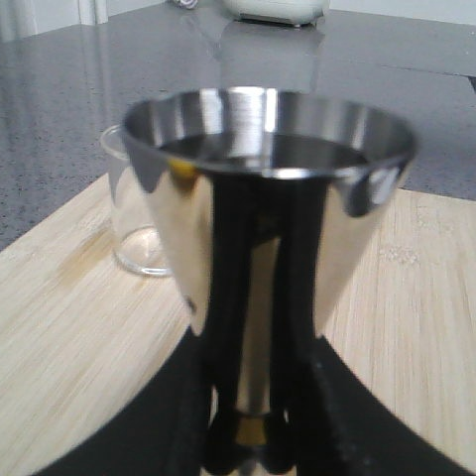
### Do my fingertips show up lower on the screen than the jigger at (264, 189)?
Yes.

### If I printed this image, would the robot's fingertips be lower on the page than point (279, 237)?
Yes.

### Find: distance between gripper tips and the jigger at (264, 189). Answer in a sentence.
I estimate 70 mm.

